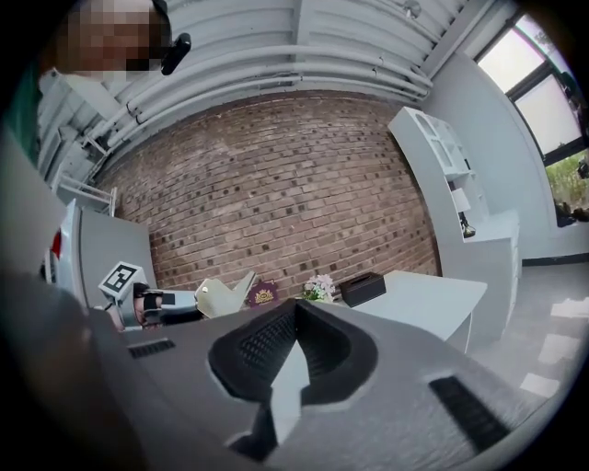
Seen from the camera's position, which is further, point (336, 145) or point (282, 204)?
point (336, 145)

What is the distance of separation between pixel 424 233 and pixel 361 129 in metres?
1.059

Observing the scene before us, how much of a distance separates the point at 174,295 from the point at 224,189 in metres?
0.841

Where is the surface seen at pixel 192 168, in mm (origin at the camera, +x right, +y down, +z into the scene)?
(-773, -473, 844)

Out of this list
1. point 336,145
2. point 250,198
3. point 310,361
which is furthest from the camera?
point 336,145

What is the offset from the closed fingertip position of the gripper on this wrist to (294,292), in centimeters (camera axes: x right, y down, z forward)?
(-0.1, 30.8, 68.7)

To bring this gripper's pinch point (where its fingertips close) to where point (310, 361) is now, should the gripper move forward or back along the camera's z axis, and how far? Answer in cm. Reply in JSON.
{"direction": "back", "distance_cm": 2.6}

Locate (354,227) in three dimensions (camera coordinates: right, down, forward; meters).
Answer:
(0.386, -0.029, 0.874)

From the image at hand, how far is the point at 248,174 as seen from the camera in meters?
0.868

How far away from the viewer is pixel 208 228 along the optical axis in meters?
0.802

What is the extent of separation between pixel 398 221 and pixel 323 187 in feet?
2.085

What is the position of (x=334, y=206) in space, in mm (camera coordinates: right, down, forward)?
(251, -167, 882)

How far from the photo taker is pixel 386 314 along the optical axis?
1.434 feet

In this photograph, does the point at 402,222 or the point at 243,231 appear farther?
the point at 402,222

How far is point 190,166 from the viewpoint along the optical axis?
84.6cm

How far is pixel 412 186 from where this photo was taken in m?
0.971

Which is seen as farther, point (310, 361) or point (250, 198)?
point (250, 198)

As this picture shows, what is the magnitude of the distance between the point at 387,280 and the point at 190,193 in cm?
141.4

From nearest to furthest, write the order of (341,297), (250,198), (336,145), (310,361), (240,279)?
1. (310,361)
2. (341,297)
3. (240,279)
4. (250,198)
5. (336,145)

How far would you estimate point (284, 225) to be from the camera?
2.760ft

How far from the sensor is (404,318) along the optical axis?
0.364 meters

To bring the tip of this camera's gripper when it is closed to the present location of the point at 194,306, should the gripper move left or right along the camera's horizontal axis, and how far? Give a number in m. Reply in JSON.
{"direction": "left", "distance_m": 0.137}

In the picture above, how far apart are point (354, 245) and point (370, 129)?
109.0cm

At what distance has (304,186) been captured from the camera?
885mm

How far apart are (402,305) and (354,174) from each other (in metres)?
0.872

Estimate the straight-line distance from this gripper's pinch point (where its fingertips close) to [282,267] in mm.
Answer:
722

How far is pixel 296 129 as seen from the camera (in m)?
0.948
